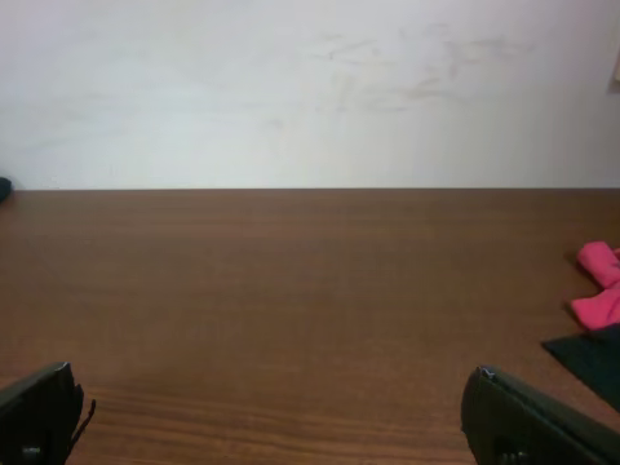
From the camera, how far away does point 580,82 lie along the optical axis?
551 mm

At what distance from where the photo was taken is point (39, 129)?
0.612 meters

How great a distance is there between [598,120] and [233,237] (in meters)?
0.493

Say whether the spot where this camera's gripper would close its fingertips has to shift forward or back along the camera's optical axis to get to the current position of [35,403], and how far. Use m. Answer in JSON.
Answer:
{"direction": "back", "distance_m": 0.021}

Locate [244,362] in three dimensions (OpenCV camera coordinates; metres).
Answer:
(-0.052, 0.104, 0.331)

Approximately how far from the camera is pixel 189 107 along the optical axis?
1.928 feet

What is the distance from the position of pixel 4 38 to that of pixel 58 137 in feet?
0.493

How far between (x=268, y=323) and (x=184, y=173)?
13.89 inches

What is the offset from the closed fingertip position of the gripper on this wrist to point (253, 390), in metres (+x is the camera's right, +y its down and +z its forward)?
(-0.032, 0.082, 0.212)

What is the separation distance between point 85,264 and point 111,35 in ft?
1.043

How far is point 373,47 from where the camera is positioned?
542mm

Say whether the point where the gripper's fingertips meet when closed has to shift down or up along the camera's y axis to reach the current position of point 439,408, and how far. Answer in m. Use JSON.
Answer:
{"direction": "down", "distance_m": 0.086}

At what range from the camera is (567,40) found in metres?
0.529

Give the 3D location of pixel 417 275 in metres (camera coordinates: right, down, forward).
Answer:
(0.108, 0.044, 0.438)

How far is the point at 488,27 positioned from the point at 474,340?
1.267 feet

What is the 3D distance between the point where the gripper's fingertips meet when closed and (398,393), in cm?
23.9

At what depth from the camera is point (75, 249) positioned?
488mm

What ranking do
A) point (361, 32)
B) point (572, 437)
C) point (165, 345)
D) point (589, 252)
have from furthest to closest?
point (361, 32), point (589, 252), point (165, 345), point (572, 437)

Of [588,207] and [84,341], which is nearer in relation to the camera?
[84,341]

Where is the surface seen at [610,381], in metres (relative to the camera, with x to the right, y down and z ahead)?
(0.212, 0.106, 0.317)

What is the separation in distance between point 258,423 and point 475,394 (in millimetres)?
222

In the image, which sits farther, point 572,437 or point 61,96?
point 61,96

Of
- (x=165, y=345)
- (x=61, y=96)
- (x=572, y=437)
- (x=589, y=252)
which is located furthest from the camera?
(x=61, y=96)

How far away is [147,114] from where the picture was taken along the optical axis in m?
0.595

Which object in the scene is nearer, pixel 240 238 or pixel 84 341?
pixel 84 341

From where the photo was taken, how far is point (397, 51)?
1.782 feet

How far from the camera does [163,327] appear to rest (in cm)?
36.6
